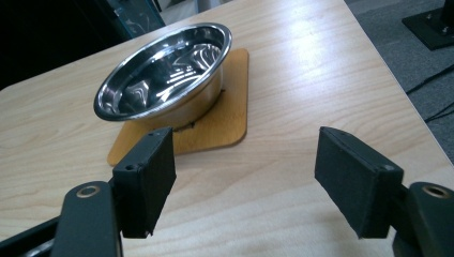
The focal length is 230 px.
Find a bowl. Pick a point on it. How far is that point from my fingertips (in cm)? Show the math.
Where the fingertips would meet: pixel (244, 141), depth: about 11.2 cm
Bowl: pixel (160, 90), depth: about 25.1 cm
Ahead = object depth - fingertip depth = 25.1 - 11.2 = 13.9 cm
Right of the fingertips: about -8.0 cm
Down from the fingertips: about -4.7 cm
Straight-line distance = sqrt(ahead^2 + right^2 + down^2) = sqrt(13.9^2 + (-8.0)^2 + (-4.7)^2) = 16.7 cm
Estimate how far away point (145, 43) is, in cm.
42.3
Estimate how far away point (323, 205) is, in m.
0.127
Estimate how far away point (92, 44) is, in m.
1.321
